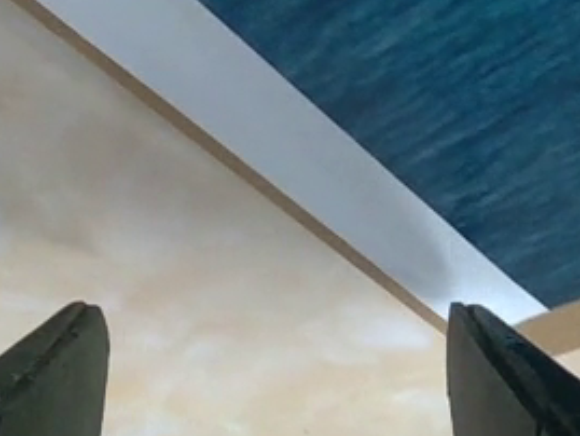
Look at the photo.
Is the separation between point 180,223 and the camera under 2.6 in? No.
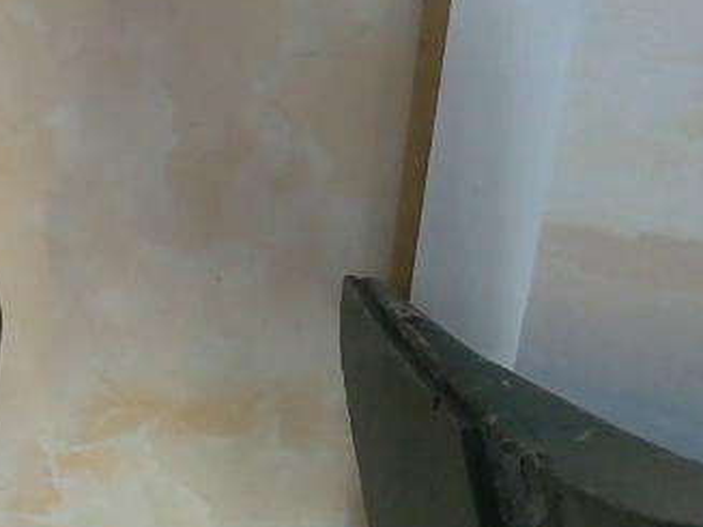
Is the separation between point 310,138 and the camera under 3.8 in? No.
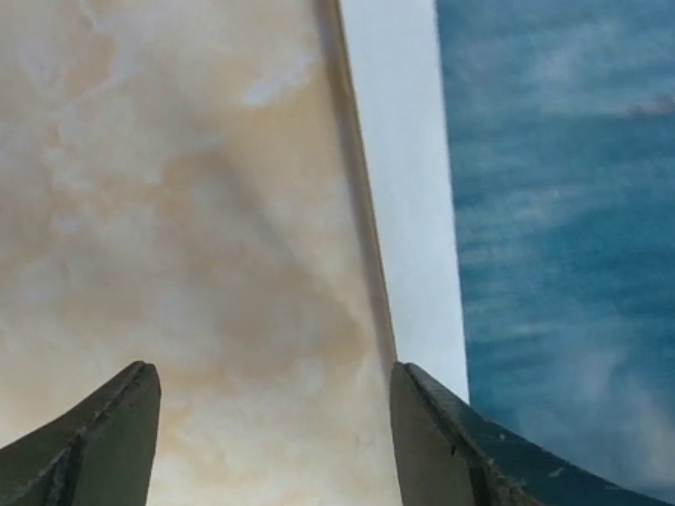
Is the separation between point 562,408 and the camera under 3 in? No.
